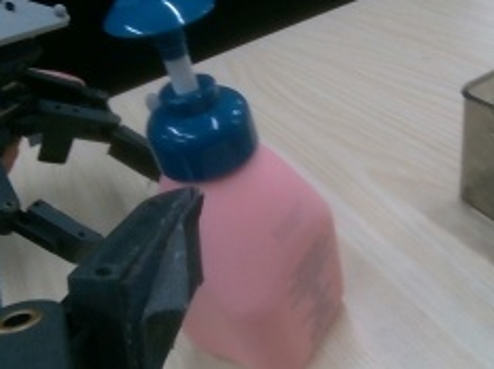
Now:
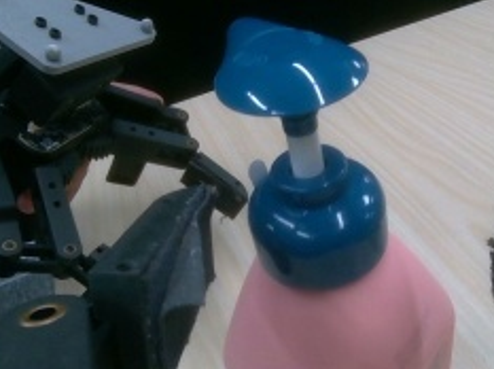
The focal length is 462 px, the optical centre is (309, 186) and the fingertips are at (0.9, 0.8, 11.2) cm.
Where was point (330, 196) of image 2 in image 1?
[204, 107]
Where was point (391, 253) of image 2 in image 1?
[261, 156]
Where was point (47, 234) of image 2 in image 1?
out of view
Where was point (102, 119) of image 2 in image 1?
[28, 99]
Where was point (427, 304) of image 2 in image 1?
[297, 199]
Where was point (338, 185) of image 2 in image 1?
[208, 97]
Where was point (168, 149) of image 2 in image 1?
[93, 124]
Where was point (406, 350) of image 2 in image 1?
[282, 229]
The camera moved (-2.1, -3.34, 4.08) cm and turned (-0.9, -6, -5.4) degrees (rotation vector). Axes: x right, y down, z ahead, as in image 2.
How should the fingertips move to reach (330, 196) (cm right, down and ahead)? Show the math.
Match in image 1: (204, 107)
Lens distortion: small
Corrected for the turn = (204, 107) rotated by (0.9, 6, 5.4) degrees = (262, 94)
Parallax in y = 94 − 196 = -102 px
Pixels from centre = 94 − 186 = -92 px
Depth = (focal length × move down − pixels from centre × move ahead) / parallax = (462 × (-3.34) − (-92) × 4.08) / (-102) = (-1543.08 − (-375.36)) / (-102) = -1167.72 / (-102) = 11.4 cm
Right of the camera = (x − centre x) × depth / focal length = (330 − 309) × 11.4 / 462 = 0.5 cm
Down from the camera = (y − centre y) × depth / focal length = (196 − 186) × 11.4 / 462 = 0.2 cm
From the fingertips = (right, down, depth) − fingertips = (0.5, 0.2, 11.4) − (0.9, 0.8, 11.2) = (-0.4, -0.6, 0.2) cm
Would closing now pinch that exact spot? yes
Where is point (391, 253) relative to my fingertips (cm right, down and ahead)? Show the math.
Match in image 1: (261, 156)
Lens distortion: small
Corrected for the turn = (261, 156) rotated by (0.9, 6, 5.4) degrees = (313, 147)
Parallax in y = 147 − 253 = -106 px
Pixels from centre = 147 − 186 = -39 px
Depth = (focal length × move down − pixels from centre × move ahead) / parallax = (462 × (-3.34) − (-39) × 4.08) / (-106) = (-1543.08 − (-159.12)) / (-106) = -1383.96 / (-106) = 13.1 cm
Right of the camera = (x − centre x) × depth / focal length = (391 − 309) × 13.1 / 462 = 2.3 cm
Down from the camera = (y − centre y) × depth / focal length = (253 − 186) × 13.1 / 462 = 1.9 cm
From the fingertips = (right, down, depth) − fingertips = (2.3, 1.9, 13.1) − (0.9, 0.8, 11.2) = (1.4, 1.1, 1.9) cm
Would closing now pinch that exact spot? maybe
